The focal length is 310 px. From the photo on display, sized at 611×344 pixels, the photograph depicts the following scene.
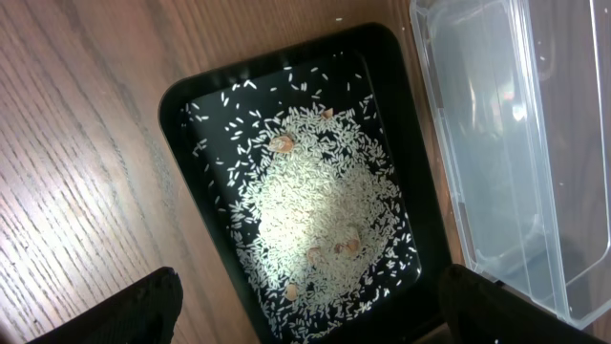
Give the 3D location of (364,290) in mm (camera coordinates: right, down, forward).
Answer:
(57, 119, 314)

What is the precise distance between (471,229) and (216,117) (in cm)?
29.6

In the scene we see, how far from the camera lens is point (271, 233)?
274 millimetres

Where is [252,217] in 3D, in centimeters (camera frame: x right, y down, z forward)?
(-4.8, 3.8, 26.7)

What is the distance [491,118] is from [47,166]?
40.4 centimetres

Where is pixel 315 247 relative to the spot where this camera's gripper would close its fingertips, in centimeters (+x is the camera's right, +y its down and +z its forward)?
(0.8, 3.6, 19.4)

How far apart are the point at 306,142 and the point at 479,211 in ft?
0.720

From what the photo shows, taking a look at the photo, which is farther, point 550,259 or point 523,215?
point 523,215

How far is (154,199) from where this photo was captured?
0.243m

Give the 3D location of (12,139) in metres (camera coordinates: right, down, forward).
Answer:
(-0.201, -0.023, 0.209)

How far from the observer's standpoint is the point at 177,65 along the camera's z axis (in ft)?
0.767

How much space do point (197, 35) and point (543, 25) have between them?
369mm

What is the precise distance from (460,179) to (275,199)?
203 millimetres

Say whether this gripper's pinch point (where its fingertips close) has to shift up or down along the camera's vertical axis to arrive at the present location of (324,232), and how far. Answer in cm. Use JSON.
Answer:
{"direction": "down", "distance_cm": 2.2}

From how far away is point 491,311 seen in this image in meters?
0.071

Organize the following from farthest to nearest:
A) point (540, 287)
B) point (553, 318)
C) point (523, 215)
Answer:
point (523, 215)
point (540, 287)
point (553, 318)

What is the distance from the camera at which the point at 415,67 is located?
29.9 cm

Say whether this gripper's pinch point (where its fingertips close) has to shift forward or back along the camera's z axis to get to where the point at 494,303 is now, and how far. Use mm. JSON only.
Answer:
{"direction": "back", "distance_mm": 26}

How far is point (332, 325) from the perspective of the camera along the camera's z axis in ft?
1.010

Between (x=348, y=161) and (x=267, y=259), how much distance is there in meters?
0.115

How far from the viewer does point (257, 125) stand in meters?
0.257

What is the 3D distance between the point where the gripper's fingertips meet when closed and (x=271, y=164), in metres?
0.177

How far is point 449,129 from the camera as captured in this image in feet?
1.046

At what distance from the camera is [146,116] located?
0.232 meters

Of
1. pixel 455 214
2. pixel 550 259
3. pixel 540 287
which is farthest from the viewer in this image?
pixel 455 214

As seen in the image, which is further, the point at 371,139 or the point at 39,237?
the point at 371,139

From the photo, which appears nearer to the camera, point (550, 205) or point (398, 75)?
point (398, 75)
